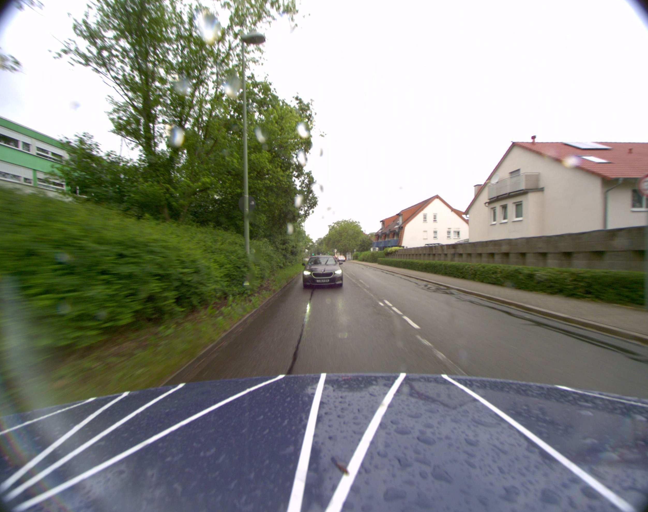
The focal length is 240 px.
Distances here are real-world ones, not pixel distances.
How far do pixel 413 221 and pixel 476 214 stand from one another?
54.0 ft

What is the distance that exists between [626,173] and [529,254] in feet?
33.8

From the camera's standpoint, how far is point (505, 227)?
17.8 metres

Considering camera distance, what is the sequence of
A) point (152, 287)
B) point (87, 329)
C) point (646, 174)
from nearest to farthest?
point (87, 329)
point (152, 287)
point (646, 174)

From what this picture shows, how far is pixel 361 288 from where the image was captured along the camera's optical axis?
10888mm

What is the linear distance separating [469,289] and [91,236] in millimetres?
12001

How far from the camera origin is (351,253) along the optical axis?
77.4m

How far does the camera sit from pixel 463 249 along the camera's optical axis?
14527 millimetres

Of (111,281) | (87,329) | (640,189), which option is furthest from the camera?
(640,189)

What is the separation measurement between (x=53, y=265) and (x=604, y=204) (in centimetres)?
2157

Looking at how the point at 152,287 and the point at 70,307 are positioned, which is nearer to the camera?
the point at 70,307

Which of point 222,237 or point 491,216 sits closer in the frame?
point 222,237

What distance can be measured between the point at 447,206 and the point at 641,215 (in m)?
27.1

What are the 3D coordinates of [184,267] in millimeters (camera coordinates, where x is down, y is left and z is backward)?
(257, 3026, -5108)

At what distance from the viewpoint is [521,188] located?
1774 cm

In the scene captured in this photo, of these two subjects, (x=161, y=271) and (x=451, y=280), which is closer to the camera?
(x=161, y=271)

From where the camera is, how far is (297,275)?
1748 centimetres

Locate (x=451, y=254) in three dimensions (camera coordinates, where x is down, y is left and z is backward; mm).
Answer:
(-66, -8680, -15990)

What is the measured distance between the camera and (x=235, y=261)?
791cm

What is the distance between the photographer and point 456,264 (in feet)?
45.4

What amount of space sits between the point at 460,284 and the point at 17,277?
1349 cm

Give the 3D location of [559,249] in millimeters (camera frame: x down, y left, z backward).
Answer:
(-232, -8611, -8583)

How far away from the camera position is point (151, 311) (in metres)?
4.34
